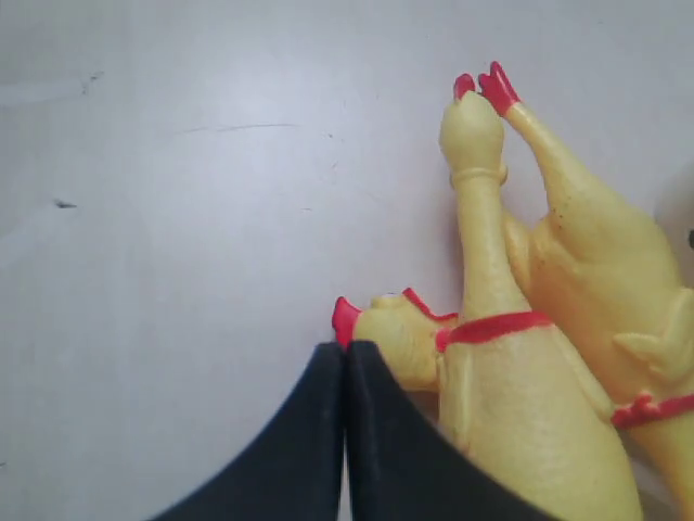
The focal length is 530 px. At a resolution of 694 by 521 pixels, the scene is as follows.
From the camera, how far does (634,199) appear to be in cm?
39.1

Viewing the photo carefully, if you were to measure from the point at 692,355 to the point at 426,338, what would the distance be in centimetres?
13.1

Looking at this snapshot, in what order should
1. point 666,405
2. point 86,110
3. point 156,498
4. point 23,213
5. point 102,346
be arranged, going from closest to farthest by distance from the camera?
point 666,405 → point 156,498 → point 102,346 → point 23,213 → point 86,110

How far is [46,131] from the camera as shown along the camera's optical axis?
38.3 centimetres

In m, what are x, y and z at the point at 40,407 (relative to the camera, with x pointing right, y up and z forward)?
(-0.173, -0.096, 0.306)

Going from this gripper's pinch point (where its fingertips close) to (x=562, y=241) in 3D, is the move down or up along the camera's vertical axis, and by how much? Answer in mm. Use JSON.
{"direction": "up", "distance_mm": 30}

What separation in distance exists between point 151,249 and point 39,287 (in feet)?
0.23

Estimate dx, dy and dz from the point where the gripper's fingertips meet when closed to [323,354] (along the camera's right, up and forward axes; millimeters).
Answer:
(-4, 8, -11)

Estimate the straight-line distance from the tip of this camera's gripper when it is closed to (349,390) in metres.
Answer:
0.02

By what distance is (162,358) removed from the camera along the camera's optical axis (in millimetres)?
322

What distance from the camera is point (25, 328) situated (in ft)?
1.06

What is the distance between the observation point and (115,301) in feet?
1.10

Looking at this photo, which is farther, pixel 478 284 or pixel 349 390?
pixel 478 284

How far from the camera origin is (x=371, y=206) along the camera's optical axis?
374 millimetres

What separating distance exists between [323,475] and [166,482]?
0.27 metres

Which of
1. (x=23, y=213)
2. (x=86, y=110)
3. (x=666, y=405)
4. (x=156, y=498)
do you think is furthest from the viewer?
(x=86, y=110)

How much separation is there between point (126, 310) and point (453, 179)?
8.49 inches

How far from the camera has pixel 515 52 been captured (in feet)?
1.45

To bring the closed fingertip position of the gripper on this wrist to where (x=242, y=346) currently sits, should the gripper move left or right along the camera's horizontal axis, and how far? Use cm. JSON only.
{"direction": "left", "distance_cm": 6.3}

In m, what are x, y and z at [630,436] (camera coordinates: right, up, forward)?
(0.156, -0.109, 0.296)

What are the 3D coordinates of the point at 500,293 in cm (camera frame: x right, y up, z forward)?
(7.9, -2.9, 27.5)

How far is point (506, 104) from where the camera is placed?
325mm

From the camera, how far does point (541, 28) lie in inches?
17.94

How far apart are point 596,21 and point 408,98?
0.622 ft

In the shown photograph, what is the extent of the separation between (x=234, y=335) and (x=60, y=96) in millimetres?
227

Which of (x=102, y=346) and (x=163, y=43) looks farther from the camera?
(x=163, y=43)

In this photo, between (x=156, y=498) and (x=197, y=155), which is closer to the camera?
(x=156, y=498)
